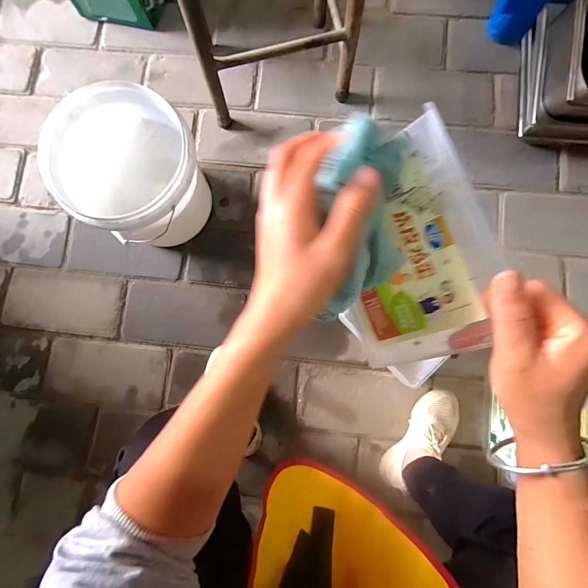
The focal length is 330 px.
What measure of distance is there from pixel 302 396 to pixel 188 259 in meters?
0.431

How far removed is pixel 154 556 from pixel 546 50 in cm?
103.2

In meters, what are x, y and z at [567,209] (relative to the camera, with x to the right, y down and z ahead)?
(0.659, -0.204, 0.794)

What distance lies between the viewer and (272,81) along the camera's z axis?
86.1 cm

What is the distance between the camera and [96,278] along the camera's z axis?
2.701 feet

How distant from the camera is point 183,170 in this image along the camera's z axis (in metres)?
0.586

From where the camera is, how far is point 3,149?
2.993ft

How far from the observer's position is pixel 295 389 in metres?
0.754

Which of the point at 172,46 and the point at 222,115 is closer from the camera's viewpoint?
the point at 222,115

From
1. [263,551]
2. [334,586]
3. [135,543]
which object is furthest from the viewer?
[334,586]

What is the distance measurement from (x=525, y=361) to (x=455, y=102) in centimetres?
81.5

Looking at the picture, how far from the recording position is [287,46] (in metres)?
0.687

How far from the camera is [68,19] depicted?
0.925m

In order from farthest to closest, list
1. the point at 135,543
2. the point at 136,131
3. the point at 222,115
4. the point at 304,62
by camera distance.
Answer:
the point at 304,62
the point at 222,115
the point at 136,131
the point at 135,543

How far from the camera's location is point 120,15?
870 millimetres

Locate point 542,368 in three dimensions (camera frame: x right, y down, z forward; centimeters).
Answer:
(15.3, 4.6, 20.3)

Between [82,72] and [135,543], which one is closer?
[135,543]

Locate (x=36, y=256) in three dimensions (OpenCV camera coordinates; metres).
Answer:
(-0.659, -0.096, 0.846)

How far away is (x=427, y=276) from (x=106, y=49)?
1.107 metres

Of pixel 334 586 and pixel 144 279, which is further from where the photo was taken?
pixel 144 279

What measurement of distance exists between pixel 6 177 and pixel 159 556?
1049 millimetres

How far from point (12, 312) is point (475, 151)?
3.860 feet

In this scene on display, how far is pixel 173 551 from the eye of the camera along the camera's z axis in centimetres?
22.0
